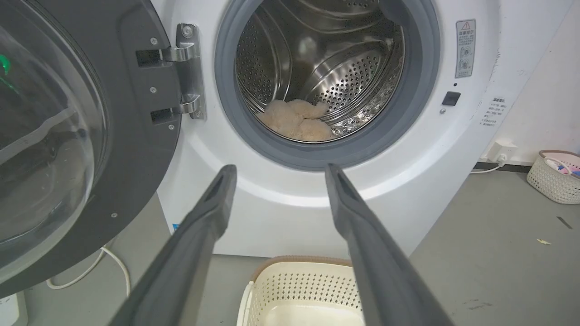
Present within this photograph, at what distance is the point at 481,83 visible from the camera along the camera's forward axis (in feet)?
1.05

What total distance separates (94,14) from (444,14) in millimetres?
414

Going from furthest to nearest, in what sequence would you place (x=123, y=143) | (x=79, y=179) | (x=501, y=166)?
1. (x=501, y=166)
2. (x=123, y=143)
3. (x=79, y=179)

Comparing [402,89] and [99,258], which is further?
[99,258]

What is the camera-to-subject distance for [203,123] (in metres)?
0.39

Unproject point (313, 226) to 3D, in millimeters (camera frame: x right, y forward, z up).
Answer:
(65, 501, -156)

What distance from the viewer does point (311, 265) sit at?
0.46 meters

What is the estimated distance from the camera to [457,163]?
15.48 inches

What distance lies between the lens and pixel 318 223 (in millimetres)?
495

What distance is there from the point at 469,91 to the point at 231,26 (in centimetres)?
37.6

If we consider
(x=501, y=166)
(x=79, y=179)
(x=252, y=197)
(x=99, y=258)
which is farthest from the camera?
(x=501, y=166)

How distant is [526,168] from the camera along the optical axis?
3.466 ft

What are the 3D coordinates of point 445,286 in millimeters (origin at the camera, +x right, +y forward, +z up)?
(438, 577, -350)

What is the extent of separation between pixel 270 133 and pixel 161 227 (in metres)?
0.45

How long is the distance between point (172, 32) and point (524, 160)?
1.55 m

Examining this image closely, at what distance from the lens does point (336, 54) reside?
0.67 metres

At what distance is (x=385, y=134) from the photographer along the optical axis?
0.39 meters

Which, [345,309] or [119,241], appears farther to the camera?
[119,241]

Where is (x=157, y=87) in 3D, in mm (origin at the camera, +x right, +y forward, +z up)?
(-162, 280, 90)

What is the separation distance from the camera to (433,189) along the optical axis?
1.409 feet

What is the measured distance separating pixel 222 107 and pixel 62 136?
216 millimetres

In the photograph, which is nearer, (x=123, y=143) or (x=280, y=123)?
(x=123, y=143)

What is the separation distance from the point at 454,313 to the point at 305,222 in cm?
43.7
